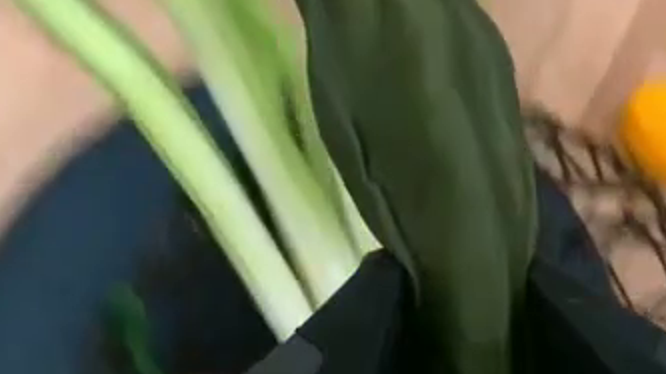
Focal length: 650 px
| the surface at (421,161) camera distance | 93 mm |
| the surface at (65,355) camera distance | 337 mm |
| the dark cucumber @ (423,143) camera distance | 93 mm |
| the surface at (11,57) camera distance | 366 mm |
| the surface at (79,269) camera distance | 346 mm |
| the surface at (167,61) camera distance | 380 mm |
